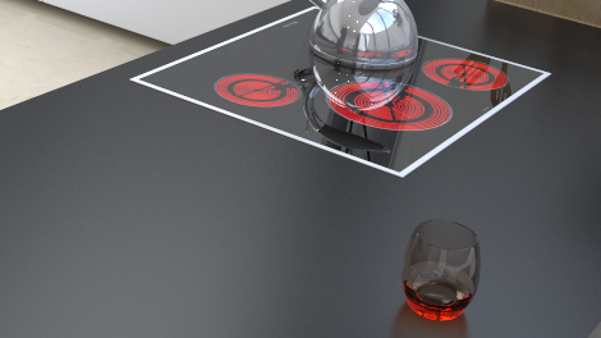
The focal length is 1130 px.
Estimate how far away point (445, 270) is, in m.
1.375
